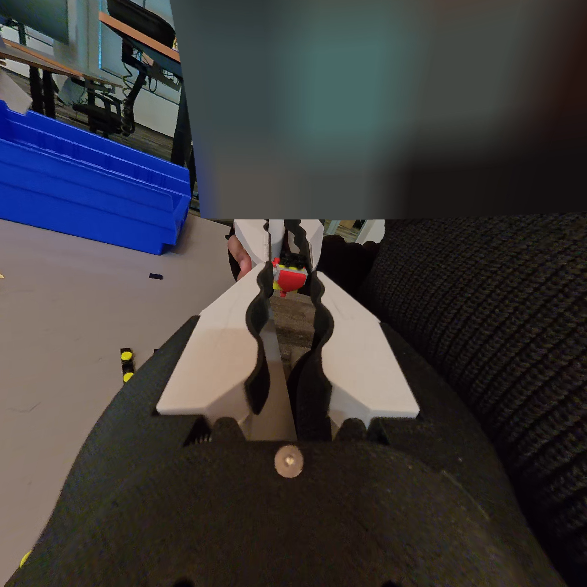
Of the two, the spot at pixel [150, 65] and the spot at pixel [179, 199], the farther is the spot at pixel [150, 65].
From the lens, the spot at pixel [128, 123] is about 285 centimeters away.
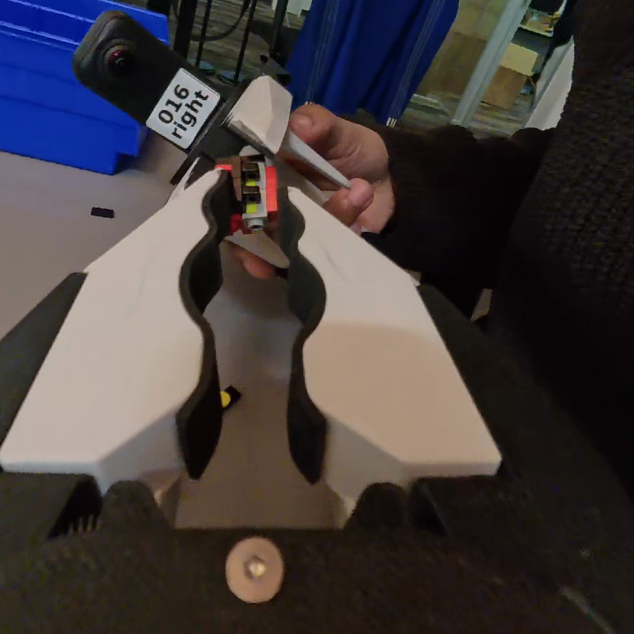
Of the two, the spot at pixel [202, 69] and the spot at pixel [570, 424], the farther is the spot at pixel [202, 69].
From the lens, the spot at pixel [574, 222] is about 19 centimeters away.
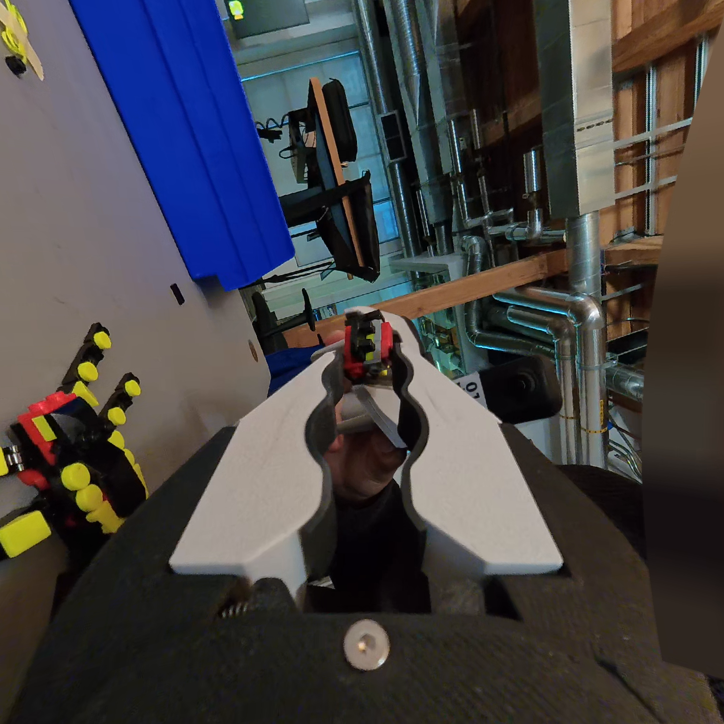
Of the two, the spot at pixel [582, 13] and the spot at pixel [62, 275], the farther is the spot at pixel [582, 13].
From the lens, the spot at pixel [92, 688] is about 5 centimeters away.
